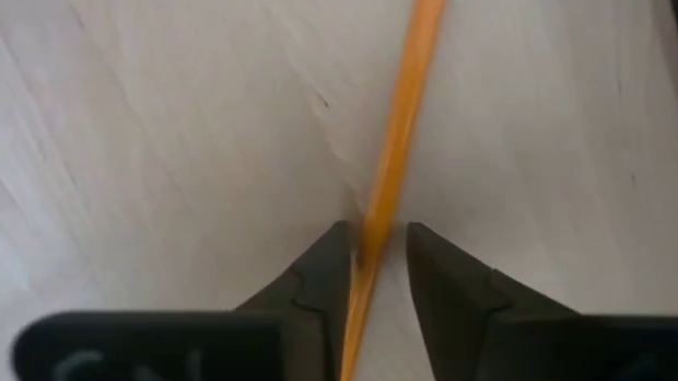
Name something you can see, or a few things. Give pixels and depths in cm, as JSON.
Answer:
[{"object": "orange pencil", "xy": [398, 135], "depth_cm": 8.8}]

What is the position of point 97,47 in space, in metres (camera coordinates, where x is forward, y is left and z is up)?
(0.083, 0.057, 0.034)

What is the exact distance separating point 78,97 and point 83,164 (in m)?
0.02

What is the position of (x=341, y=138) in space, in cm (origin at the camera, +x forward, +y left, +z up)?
(8.8, -0.1, 1.3)

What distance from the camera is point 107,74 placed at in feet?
0.28

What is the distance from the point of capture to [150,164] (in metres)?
0.09

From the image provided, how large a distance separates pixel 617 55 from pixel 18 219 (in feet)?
0.52

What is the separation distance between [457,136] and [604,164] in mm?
40

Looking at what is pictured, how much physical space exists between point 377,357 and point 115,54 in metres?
0.11

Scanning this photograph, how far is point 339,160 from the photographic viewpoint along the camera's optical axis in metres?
0.09

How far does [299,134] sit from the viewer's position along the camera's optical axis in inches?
3.45

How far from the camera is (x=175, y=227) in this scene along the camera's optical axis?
0.10 m

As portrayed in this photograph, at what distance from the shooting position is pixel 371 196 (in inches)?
3.64

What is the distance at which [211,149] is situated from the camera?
89 millimetres

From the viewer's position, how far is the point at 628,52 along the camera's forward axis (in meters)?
0.08
